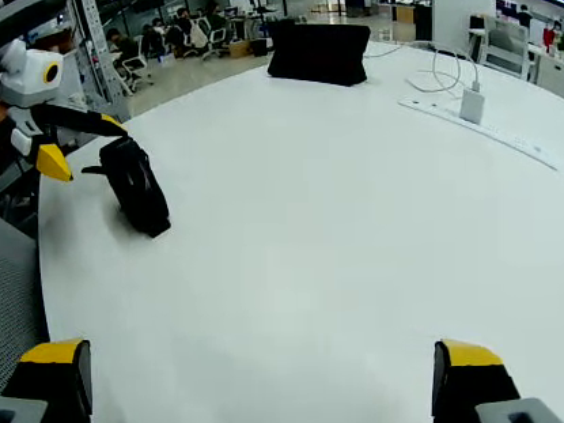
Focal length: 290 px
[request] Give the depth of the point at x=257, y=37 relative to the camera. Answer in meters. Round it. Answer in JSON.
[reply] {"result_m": 4.47}
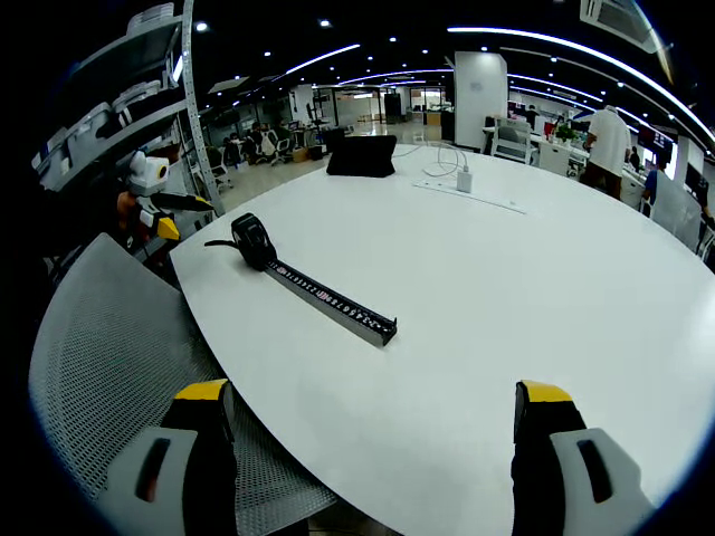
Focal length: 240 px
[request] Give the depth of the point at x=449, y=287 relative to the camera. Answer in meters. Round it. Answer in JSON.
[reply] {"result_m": 0.30}
